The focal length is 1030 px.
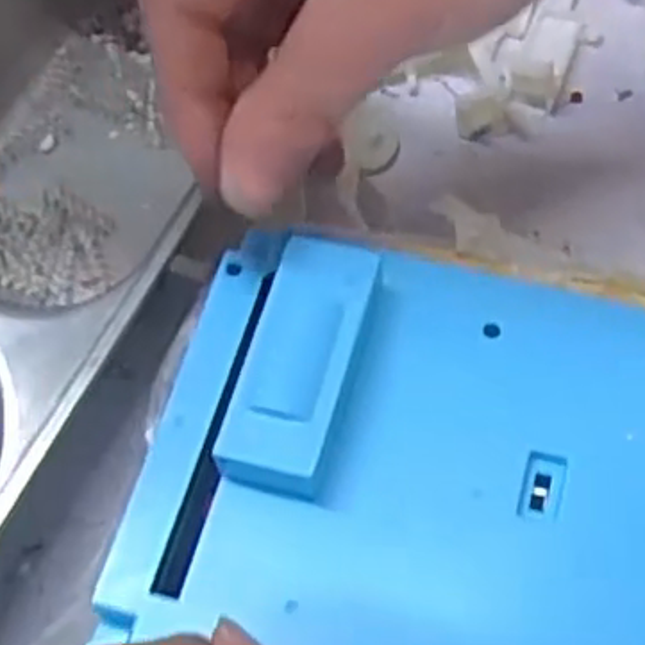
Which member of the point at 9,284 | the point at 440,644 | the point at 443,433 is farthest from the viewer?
the point at 9,284

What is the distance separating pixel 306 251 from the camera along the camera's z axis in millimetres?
258

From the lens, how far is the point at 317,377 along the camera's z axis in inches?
9.50

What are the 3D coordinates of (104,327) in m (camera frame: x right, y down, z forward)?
(-0.059, 0.002, 0.291)

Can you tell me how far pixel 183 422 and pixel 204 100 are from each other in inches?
3.00

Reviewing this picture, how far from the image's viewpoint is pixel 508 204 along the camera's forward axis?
0.350 m

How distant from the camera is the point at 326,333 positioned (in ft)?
0.809

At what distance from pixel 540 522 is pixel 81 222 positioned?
0.610 feet

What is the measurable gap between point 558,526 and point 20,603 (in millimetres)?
156

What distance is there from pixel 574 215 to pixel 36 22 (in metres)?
0.201

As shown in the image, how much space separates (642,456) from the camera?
0.245 m

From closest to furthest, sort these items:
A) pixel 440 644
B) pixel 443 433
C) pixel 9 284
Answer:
pixel 440 644 → pixel 443 433 → pixel 9 284

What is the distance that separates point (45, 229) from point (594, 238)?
180 millimetres

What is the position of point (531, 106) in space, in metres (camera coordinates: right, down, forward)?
(0.074, -0.076, 0.366)

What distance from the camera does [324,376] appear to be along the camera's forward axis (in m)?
0.241

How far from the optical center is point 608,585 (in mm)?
231

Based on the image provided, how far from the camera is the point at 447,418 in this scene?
0.826 ft

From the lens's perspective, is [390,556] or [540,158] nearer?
[390,556]

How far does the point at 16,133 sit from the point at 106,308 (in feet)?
0.336

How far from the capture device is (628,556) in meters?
0.234

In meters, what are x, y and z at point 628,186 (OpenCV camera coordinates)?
(0.104, -0.046, 0.350)

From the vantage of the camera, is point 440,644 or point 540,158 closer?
point 440,644

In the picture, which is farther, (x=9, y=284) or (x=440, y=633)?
(x=9, y=284)
